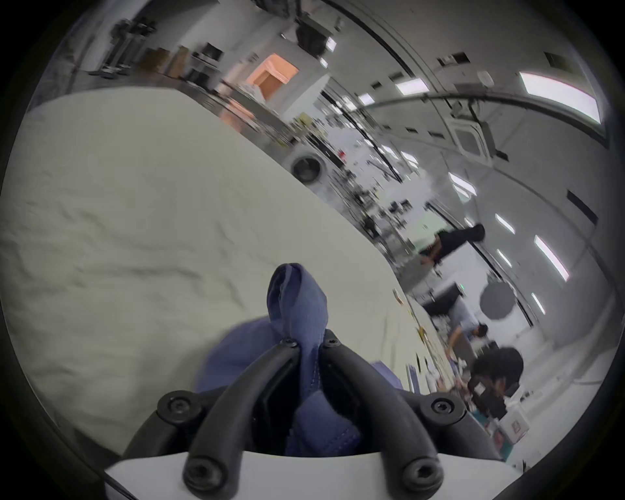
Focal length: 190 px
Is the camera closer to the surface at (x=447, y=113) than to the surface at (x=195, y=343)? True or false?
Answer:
false
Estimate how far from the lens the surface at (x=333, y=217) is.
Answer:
102.5cm
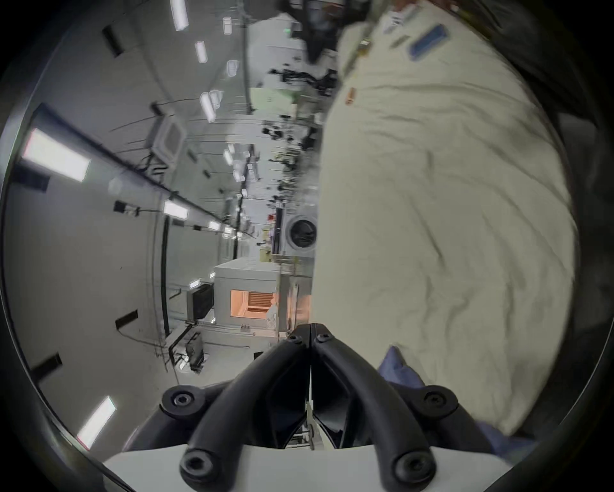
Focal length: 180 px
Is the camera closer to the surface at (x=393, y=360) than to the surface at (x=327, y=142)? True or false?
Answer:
true
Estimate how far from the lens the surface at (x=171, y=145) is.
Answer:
275.5cm
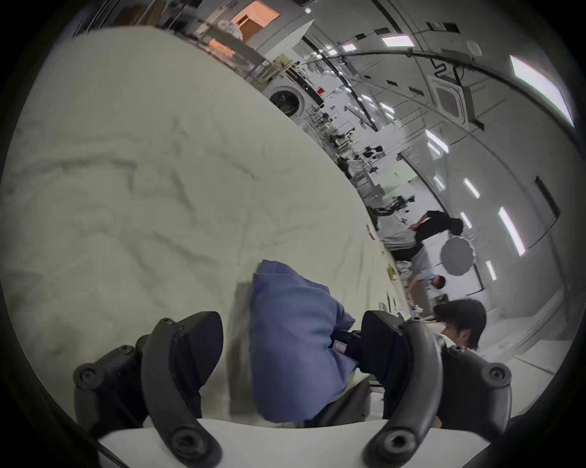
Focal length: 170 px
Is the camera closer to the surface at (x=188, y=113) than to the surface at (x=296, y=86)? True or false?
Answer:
true
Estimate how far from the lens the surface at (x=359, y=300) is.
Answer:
42.6cm
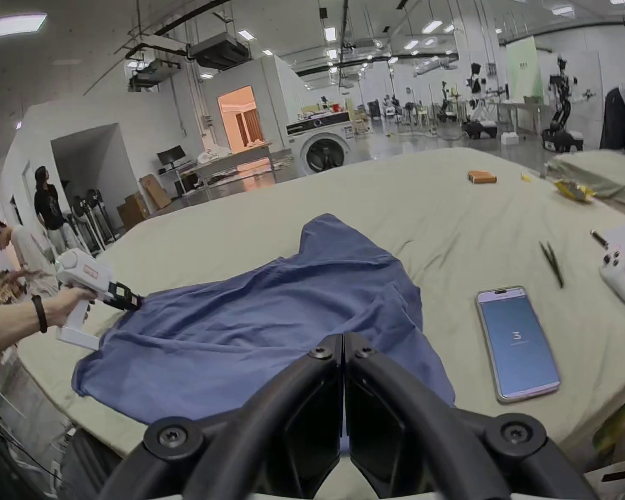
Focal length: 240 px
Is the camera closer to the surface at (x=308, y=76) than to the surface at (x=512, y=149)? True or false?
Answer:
false
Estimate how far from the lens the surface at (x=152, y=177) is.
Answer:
498.0cm
